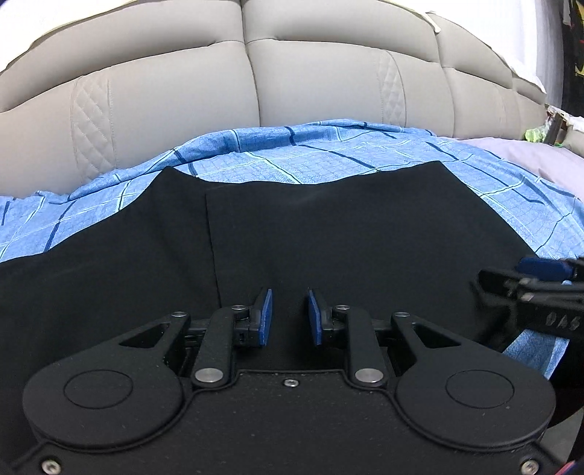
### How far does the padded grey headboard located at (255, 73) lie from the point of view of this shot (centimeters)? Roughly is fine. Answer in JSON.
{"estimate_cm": 51}

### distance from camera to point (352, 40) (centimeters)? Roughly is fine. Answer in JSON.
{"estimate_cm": 56}

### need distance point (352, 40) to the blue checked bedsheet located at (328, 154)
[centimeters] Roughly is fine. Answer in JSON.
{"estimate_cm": 41}

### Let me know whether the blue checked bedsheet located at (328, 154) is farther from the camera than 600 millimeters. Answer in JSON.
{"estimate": false}

